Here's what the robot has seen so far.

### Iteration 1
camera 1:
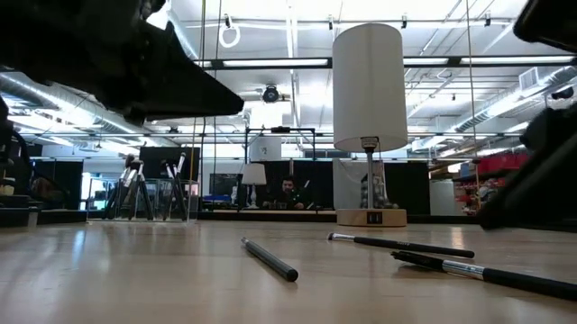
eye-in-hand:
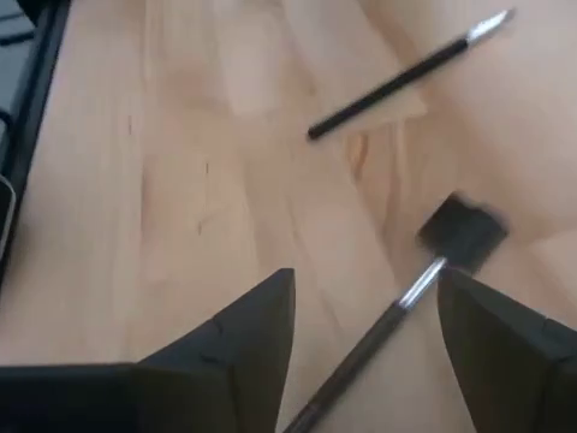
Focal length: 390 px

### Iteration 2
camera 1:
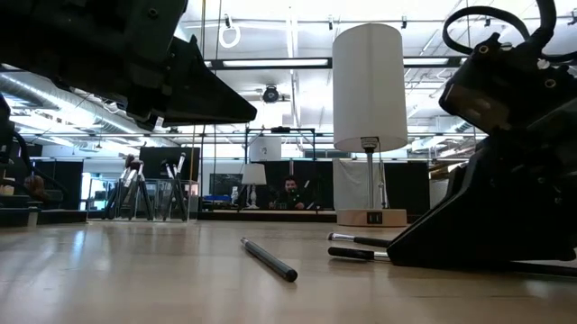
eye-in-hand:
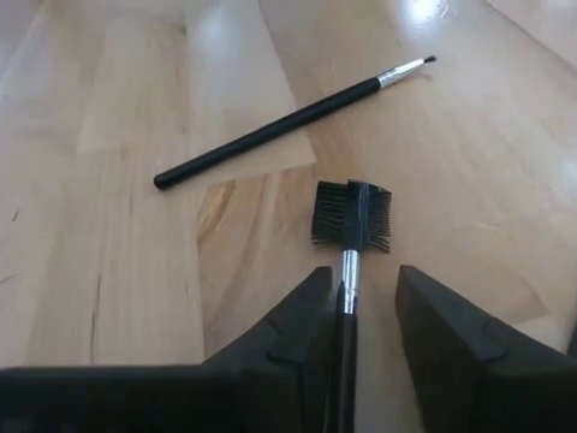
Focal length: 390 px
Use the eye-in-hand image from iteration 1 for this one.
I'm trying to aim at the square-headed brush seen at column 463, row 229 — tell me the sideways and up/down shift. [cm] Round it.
right 4 cm and up 0 cm
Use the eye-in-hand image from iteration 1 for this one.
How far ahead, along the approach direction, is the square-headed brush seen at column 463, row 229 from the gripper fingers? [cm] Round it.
about 3 cm
